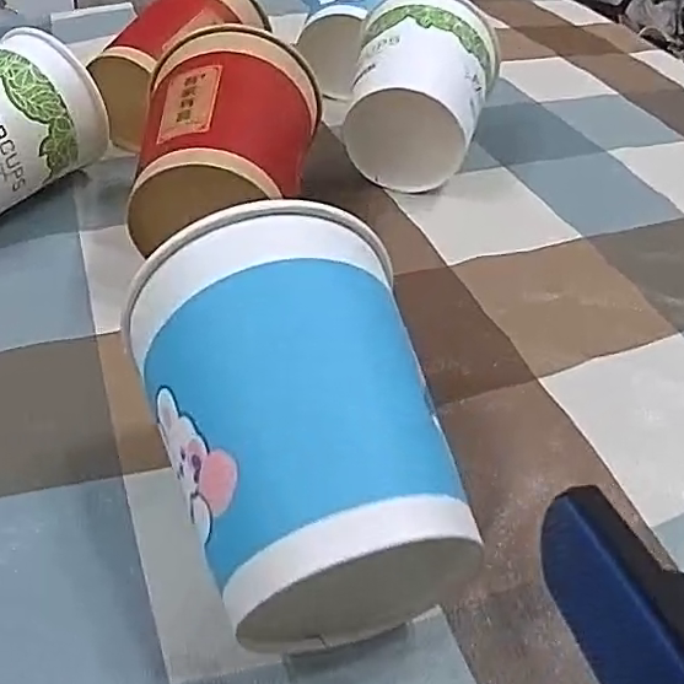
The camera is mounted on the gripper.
Measured across, the blue paper cup at [270, 346] comes to 6.1 centimetres.
Measured end to end, the blue paper cup at [270, 346] is approximately 11.0 centimetres.
The camera depth at the blue paper cup at [270, 346] is 16.9 centimetres.
